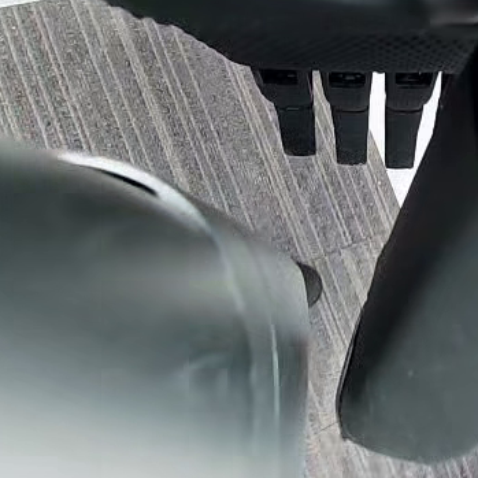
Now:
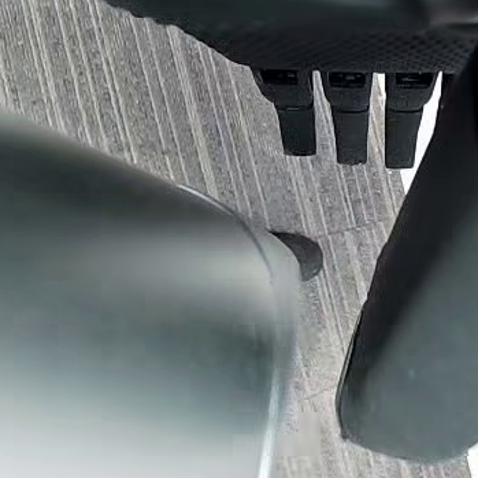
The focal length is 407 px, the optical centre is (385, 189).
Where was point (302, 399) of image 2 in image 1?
[318, 431]
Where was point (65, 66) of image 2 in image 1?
[30, 118]
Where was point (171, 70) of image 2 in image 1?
[142, 108]
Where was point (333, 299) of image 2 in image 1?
[338, 321]
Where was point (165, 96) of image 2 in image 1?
[138, 135]
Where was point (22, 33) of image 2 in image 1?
out of view
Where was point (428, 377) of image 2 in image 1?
moved
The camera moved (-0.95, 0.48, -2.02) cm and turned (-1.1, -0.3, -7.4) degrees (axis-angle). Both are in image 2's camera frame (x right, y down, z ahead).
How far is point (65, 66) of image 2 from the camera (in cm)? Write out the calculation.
Same point in image 1: (30, 118)
Lens distortion: small
With the camera's turn undone = (30, 118) rotated by (1.1, 0.3, 7.4) degrees = (45, 65)
Shift in x = 45 - 65 = -20 px
Pixels from centre = 45 - 385 = -340 px
Depth = (focal length * move right - pixels from centre * move ahead) / shift = (407 * (-0.95) - (-340) * (-2.02)) / (-20) = (-386.65 - 686.8) / (-20) = -1073.45 / (-20) = 53.7 cm
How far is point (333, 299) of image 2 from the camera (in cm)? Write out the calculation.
Same point in image 1: (338, 321)
Lens distortion: small
With the camera's turn undone = (338, 321) rotated by (1.1, 0.3, 7.4) degrees = (324, 305)
Shift in x = 324 - 333 = -9 px, too small to triangulate
Depth by eye ~ 61.5 cm
